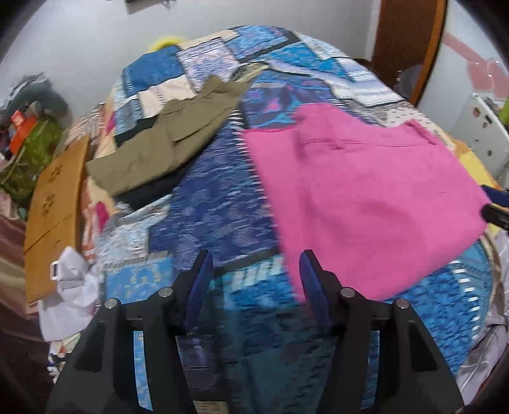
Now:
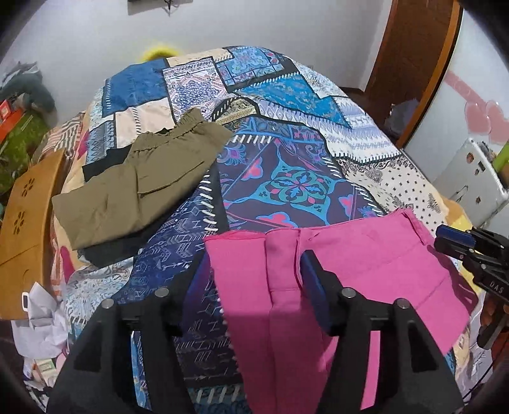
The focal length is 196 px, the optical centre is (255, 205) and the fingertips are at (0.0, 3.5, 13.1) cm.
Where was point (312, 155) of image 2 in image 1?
[321, 97]
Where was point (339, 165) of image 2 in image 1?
[346, 104]
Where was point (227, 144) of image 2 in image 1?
[248, 90]
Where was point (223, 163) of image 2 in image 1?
[247, 102]
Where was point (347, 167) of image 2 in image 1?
[353, 106]
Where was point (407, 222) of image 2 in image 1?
[415, 130]
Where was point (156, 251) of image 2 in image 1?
[193, 181]
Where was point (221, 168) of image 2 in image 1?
[246, 105]
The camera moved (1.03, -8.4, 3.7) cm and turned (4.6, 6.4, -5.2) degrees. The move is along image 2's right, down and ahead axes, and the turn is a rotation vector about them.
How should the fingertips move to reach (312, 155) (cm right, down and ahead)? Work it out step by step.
Match in image 1: (321, 97)
Lens distortion: too large to triangulate
Depth ~ 30.3 cm
Right of the camera ~ 9.3 cm
Down from the camera ~ -8.1 cm
From the fingertips = (right, down, depth) - fingertips = (9.3, -8.1, 30.3) - (0.0, 3.5, 13.1) = (9.3, -11.6, 17.2) cm
Would closing now pinch that exact spot? no
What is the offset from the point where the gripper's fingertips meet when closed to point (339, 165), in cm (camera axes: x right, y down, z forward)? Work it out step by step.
Match in image 1: (346, 104)
Lens distortion: too large to triangulate
Depth ~ 29.7 cm
Right of the camera ~ 13.8 cm
Down from the camera ~ -6.5 cm
From the fingertips = (right, down, depth) - fingertips = (13.8, -6.5, 29.7) - (0.0, 3.5, 13.1) = (13.8, -10.0, 16.6) cm
Would closing now pinch that exact spot? no
